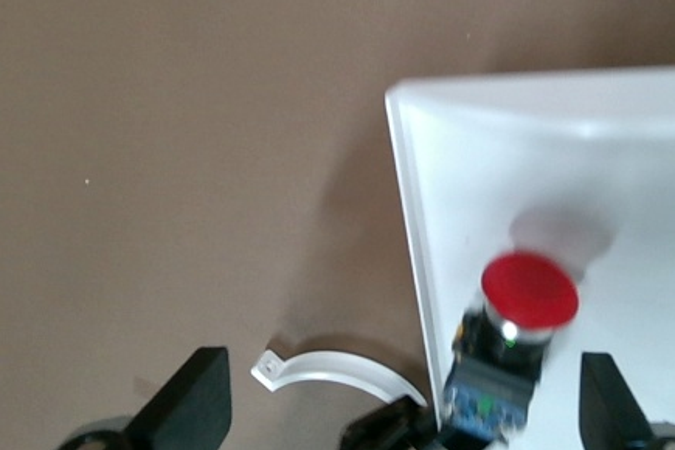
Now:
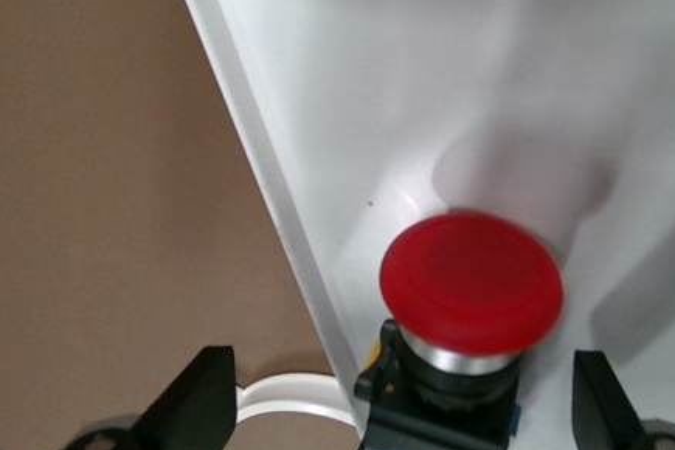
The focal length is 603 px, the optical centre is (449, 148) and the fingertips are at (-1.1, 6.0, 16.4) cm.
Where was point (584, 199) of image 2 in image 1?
[594, 251]
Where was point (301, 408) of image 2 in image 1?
[336, 379]
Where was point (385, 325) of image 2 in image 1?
[468, 310]
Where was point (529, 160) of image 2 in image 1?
[566, 225]
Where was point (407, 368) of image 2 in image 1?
[486, 336]
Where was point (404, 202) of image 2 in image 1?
[488, 241]
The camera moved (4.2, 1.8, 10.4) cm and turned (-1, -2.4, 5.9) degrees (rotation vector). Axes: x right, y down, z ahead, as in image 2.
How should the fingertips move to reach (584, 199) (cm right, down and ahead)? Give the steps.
In image 1: (594, 251)
Lens distortion: small
Without the rotation = (594, 251) rotated by (1, 2.4, -5.9) degrees = (630, 224)
Parallax in x = 630 - 584 = 46 px
Pixels from centre = 630 - 449 = 181 px
Depth = (focal length * move right - pixels from centre * move ahead) / parallax = (603 * 4.2 - 181 * 10.4) / 46 = (2532.6 - 1882.4) / 46 = 650.2 / 46 = 14.1 cm
Right of the camera = (x - centre x) * depth / focal length = (584 - 449) * 14.1 / 603 = 3.2 cm
Down from the camera = (y - centre y) * depth / focal length = (199 - 148) * 14.1 / 603 = 1.2 cm
From the fingertips = (right, down, depth) - fingertips = (3.2, 1.2, 14.1) - (-1.1, 6.0, 16.4) = (4.3, -4.8, -2.3) cm
If I closed now, would that point be between the fingertips? no
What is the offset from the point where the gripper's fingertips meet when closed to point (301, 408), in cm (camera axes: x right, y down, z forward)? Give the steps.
In image 1: (336, 379)
Lens distortion: small
Without the rotation = (336, 379) rotated by (1, 2.4, -5.9) degrees = (386, 375)
Parallax in x = 386 - 301 = 85 px
Pixels from centre = 386 - 449 = -63 px
Depth = (focal length * move right - pixels from centre * move ahead) / parallax = (603 * 4.2 - (-63) * 10.4) / 85 = (2532.6 - (-655.2)) / 85 = 3187.8 / 85 = 37.5 cm
Right of the camera ≈ -9.2 cm
Down from the camera ≈ 16.3 cm
From the fingertips = (right, down, depth) - fingertips = (-9.2, 16.3, 37.5) - (-1.1, 6.0, 16.4) = (-8.1, 10.3, 21.1) cm
If I closed now, would that point be between the fingertips? no
